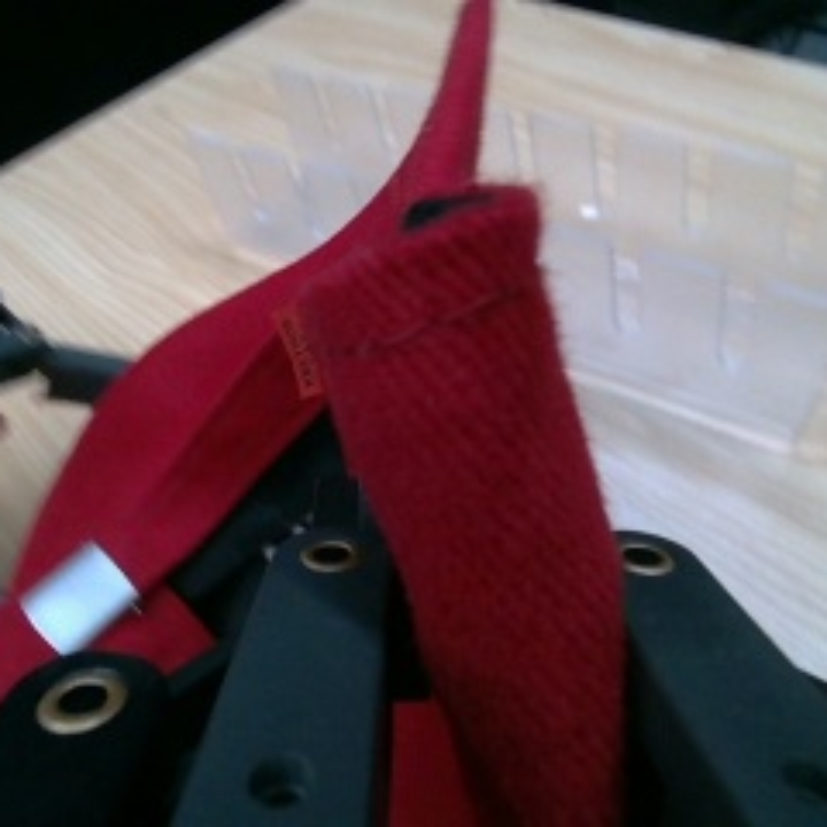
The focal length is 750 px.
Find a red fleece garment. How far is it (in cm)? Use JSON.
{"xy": [429, 322], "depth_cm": 5.6}
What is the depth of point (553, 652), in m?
0.064
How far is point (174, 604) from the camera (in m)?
0.151
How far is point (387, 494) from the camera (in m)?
0.064
